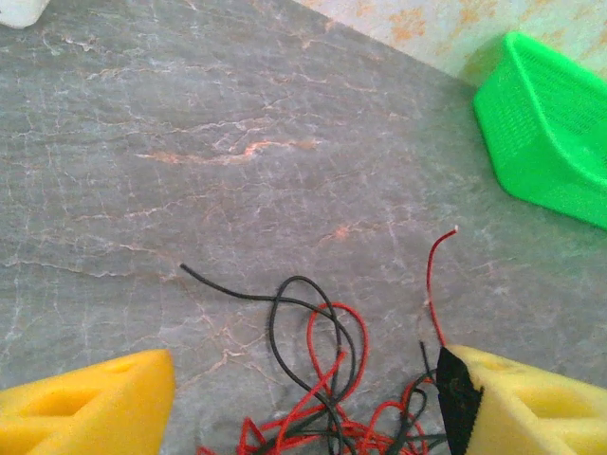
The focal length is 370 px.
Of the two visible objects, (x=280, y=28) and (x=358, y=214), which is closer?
(x=358, y=214)

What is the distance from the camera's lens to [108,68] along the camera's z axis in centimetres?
31.7

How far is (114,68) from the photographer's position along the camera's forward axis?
32.0cm

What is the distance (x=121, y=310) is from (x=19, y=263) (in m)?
0.07

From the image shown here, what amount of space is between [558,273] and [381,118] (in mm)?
301

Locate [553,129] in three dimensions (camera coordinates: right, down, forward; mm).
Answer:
(452, -176, 656)

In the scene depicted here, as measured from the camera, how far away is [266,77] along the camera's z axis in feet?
1.31

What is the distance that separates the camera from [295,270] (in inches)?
12.10

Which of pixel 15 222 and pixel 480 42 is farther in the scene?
pixel 480 42

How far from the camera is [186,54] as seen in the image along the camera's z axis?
36.4 cm

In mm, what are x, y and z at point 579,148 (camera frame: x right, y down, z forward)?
(513, -147, 677)

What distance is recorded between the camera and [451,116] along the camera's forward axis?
0.54 metres

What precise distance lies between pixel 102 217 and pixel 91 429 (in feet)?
0.74

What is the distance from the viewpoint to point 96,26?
13.06 inches

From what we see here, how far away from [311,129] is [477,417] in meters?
0.35

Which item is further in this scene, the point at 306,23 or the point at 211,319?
the point at 306,23

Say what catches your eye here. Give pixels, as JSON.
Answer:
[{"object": "cables", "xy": [322, 374]}]

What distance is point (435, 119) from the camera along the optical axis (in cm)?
51.3
